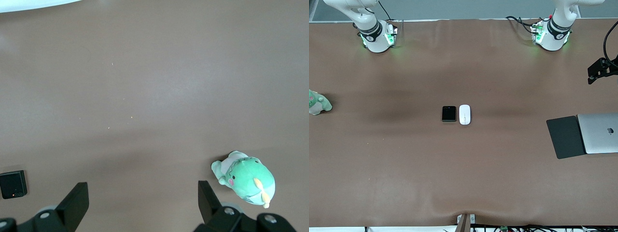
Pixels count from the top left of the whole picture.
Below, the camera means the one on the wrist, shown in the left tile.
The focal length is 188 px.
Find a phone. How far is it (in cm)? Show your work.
Pixel: (13, 184)
Edge pixels: (11, 171), (15, 198)
Apparent size = √((15 - 11)² + (198 - 171)²) = 27 px
True size ≈ 8.9 cm
Distance = focal length · true size / apparent size = 188 · 8.9 / 27 = 62.0 cm
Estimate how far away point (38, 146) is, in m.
0.60
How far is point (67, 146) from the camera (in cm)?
60.4
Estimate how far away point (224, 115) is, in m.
0.59
